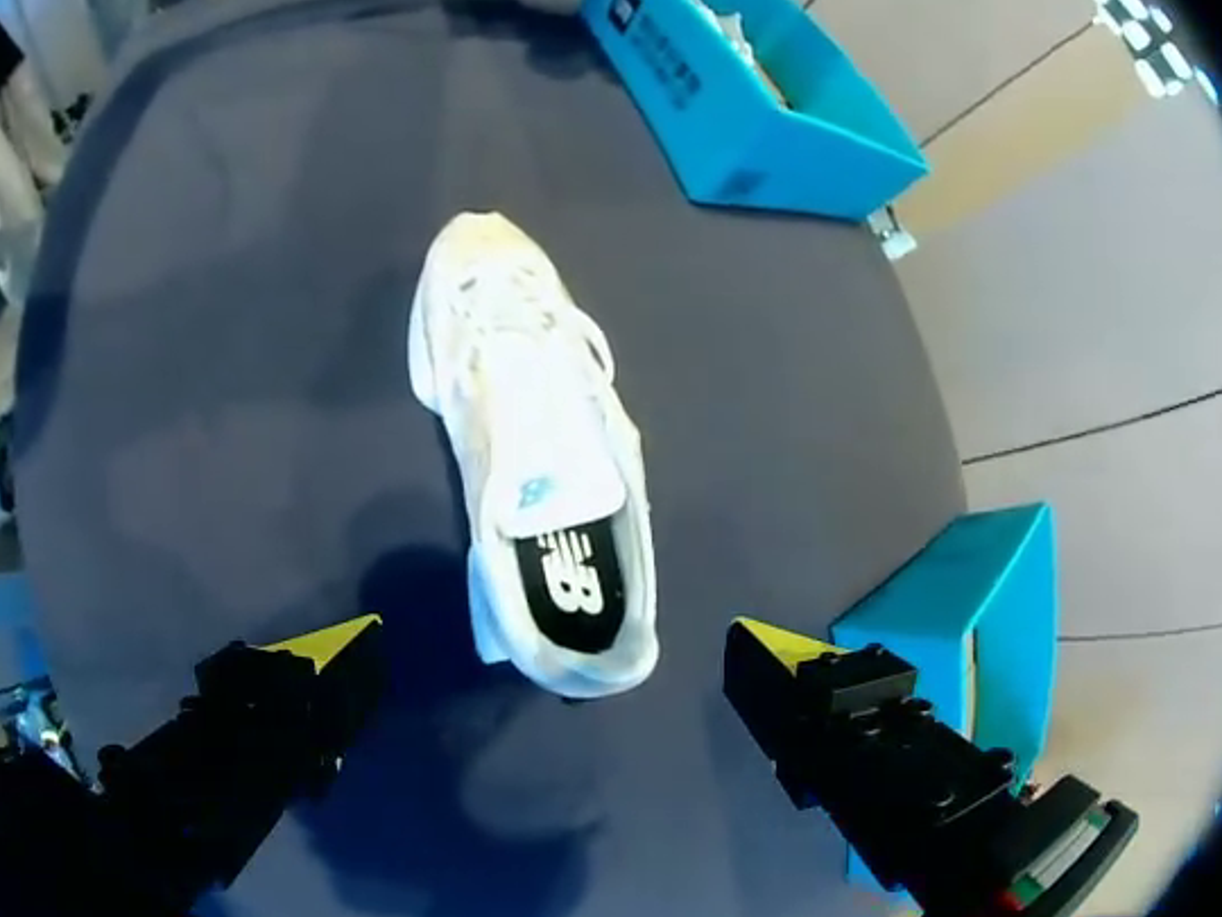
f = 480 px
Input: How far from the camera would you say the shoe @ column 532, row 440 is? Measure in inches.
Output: 8.2 inches
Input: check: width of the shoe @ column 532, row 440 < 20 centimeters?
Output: yes
